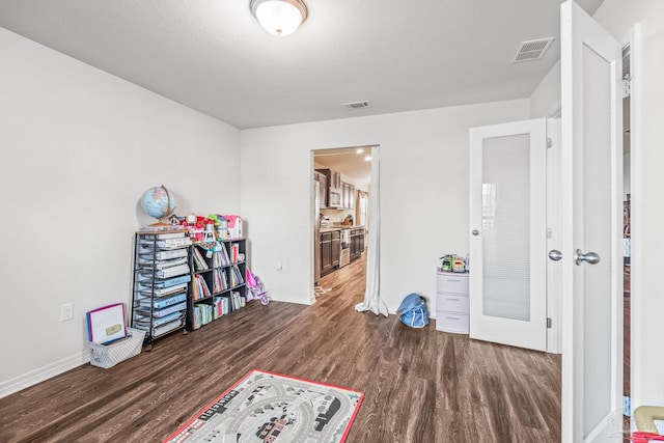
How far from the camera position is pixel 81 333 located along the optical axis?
2402mm

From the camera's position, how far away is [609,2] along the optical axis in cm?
165

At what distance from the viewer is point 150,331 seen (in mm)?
2664

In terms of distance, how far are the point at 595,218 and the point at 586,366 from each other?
2.09 feet

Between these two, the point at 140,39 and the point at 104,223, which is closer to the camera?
the point at 140,39

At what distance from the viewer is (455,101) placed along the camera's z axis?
3.21 m

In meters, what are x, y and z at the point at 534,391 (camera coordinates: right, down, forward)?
(1.39, 1.17, 1.99)

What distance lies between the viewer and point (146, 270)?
2.77m

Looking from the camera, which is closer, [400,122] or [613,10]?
[613,10]

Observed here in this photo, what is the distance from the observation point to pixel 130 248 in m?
2.79

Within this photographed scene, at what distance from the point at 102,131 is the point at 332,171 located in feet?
14.7

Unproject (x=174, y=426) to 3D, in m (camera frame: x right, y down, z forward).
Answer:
(-0.90, 1.18, 1.66)

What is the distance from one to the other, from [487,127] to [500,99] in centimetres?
70

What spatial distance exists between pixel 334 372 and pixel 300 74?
2.55 meters

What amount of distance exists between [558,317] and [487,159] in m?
1.54

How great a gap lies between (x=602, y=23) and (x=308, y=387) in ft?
9.71

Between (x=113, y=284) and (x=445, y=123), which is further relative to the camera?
(x=445, y=123)

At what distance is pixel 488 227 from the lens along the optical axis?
9.12 feet

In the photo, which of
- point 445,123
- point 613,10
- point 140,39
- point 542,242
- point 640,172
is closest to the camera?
point 640,172

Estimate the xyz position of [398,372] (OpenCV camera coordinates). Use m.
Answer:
(0.52, 1.17, 2.23)

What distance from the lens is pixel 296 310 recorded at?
12.2 feet

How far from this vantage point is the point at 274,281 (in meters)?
4.21

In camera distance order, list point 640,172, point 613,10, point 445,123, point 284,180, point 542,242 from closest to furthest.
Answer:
point 640,172 → point 613,10 → point 542,242 → point 445,123 → point 284,180
